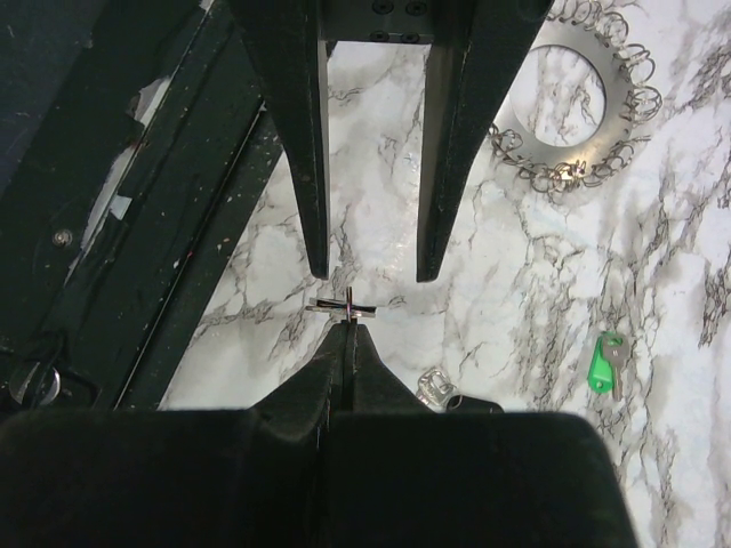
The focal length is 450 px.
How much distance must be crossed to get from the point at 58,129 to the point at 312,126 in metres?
0.288

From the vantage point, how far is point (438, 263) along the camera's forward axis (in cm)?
13.7

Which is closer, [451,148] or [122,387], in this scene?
[451,148]

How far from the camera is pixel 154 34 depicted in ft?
1.044

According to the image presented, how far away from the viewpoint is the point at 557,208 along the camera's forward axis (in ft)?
1.182

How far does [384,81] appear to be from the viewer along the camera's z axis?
34.5cm

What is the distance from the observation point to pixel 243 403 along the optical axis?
1.031 feet

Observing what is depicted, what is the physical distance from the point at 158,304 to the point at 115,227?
0.060 m

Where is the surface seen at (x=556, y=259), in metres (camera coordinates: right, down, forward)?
(0.151, -0.013, 0.357)

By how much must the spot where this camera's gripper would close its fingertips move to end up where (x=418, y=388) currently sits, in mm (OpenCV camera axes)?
(43, 64, 185)

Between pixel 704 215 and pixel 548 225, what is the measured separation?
0.147m

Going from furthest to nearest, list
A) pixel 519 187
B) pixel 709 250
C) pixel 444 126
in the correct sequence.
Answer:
pixel 709 250
pixel 519 187
pixel 444 126

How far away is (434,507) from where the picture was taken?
0.030 metres

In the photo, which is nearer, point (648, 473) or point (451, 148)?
point (451, 148)

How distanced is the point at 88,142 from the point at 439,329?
28.2cm

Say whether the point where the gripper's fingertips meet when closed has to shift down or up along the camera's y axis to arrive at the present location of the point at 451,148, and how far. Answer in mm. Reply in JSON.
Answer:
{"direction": "up", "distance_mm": 51}

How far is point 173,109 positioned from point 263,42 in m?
0.263

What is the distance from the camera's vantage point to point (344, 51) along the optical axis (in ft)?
1.121

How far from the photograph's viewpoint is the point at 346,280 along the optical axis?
33.1 cm

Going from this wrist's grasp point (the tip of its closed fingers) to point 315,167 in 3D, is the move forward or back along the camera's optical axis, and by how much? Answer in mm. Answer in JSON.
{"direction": "back", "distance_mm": 35}

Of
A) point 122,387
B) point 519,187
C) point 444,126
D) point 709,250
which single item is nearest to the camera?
point 444,126

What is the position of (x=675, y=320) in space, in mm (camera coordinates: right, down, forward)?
(257, 37, 371)

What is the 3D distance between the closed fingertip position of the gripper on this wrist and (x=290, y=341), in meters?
0.182

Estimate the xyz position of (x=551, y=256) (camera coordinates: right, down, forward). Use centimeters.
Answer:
(14.6, -1.6, 35.7)

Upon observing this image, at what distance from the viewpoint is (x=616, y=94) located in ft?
1.225

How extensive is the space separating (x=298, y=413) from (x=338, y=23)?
120 mm

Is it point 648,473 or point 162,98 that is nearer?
point 162,98
